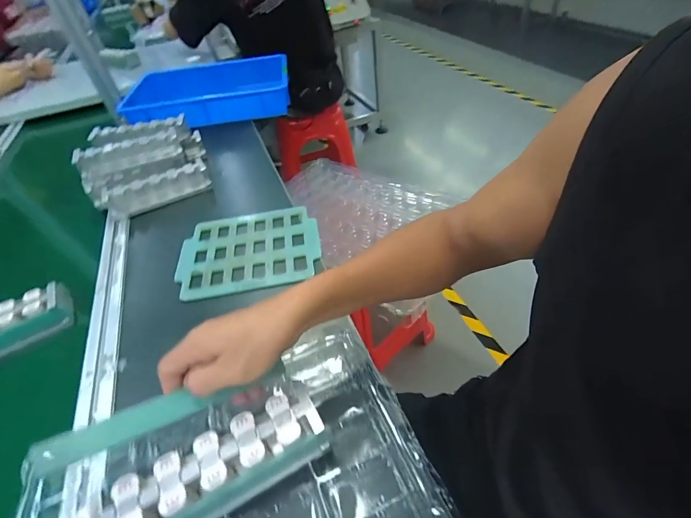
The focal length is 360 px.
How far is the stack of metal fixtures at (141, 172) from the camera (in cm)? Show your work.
Opposite edges: (81, 184), (202, 144)
Real span: about 26.2 cm
Apparent span = sqrt((202 - 81)^2 + (184 - 144)^2) = 127 px
Depth = focal length * real span / apparent span = 360 * 26.2 / 127 = 74.3 cm
